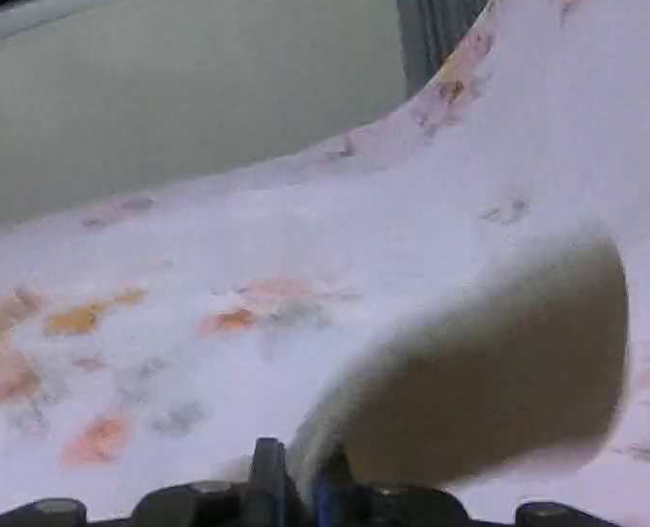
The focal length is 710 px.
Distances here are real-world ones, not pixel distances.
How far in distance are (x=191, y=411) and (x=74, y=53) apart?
65.19 inches

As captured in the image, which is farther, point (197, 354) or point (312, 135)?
point (312, 135)

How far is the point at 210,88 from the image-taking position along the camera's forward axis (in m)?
1.95

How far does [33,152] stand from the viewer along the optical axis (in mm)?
1927

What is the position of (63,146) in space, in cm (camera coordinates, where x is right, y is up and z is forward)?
(-74.9, 34.0, 193.5)

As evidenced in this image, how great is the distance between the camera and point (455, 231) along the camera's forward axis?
0.68 meters

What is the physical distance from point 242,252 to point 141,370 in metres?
0.26

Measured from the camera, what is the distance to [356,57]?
6.469ft

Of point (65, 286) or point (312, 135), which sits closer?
point (65, 286)

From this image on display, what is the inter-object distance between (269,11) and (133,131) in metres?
0.51

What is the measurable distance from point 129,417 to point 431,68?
159.2 cm

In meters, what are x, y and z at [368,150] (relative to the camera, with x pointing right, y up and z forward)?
(0.067, 0.176, 1.102)

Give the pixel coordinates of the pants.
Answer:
(490, 365)

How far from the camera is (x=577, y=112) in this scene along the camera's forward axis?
595 mm

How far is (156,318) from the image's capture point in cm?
68.6

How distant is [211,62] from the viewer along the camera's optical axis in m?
1.93

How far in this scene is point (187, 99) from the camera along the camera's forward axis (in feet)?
6.38
